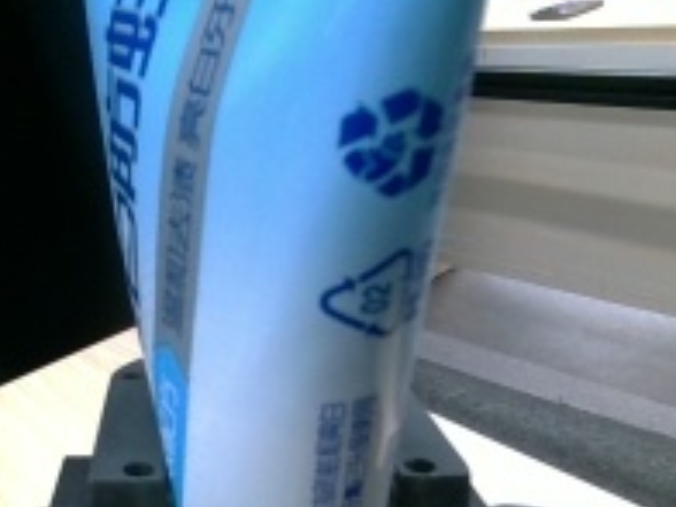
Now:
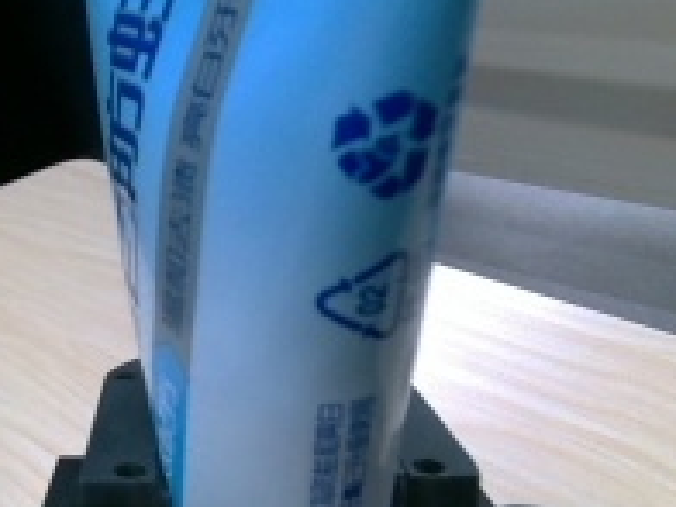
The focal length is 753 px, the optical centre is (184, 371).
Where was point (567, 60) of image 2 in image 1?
[641, 189]
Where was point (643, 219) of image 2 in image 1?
out of view
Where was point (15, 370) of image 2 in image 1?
out of view
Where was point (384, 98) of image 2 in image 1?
on the gripper
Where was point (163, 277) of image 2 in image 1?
on the gripper
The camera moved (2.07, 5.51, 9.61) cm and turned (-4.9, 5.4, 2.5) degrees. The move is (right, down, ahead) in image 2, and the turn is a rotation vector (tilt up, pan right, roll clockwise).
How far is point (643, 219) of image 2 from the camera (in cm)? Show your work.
Match in image 1: out of view, so can't triangulate
Estimated depth ≈ 152.3 cm
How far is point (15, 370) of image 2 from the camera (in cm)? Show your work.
Match in image 1: out of view, so can't triangulate
Estimated depth ≈ 38.7 cm
